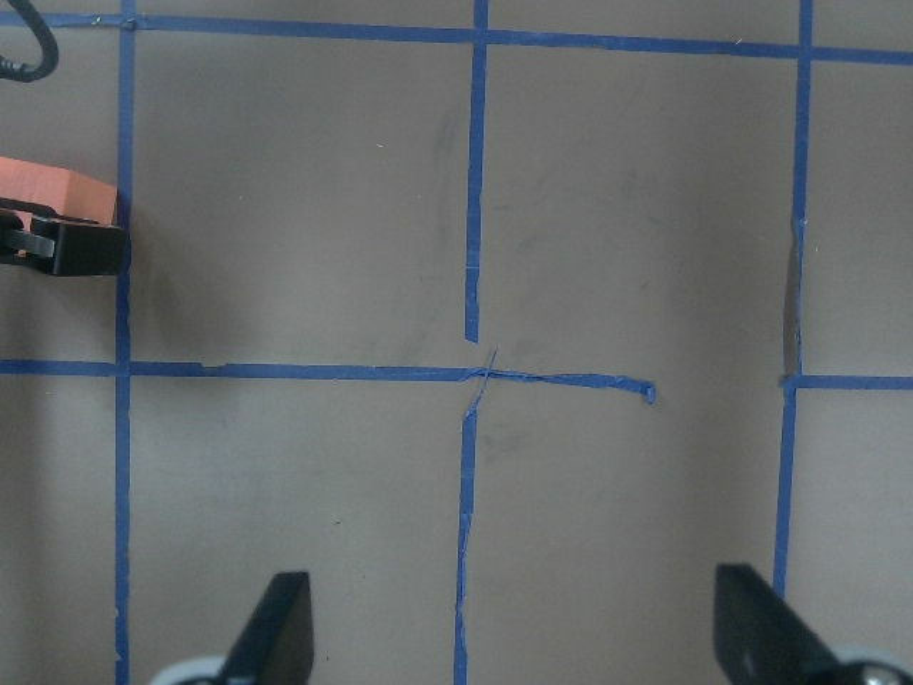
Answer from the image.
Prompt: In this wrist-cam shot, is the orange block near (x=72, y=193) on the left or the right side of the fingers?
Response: Left.

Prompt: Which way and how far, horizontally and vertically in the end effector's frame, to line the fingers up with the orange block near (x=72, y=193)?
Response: 25.2 cm left and 12.4 cm up.

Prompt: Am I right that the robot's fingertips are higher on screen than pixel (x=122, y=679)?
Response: Yes.

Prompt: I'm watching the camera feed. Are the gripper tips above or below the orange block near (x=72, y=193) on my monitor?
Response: Below.

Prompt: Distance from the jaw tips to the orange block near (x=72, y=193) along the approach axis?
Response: 25.6 cm.

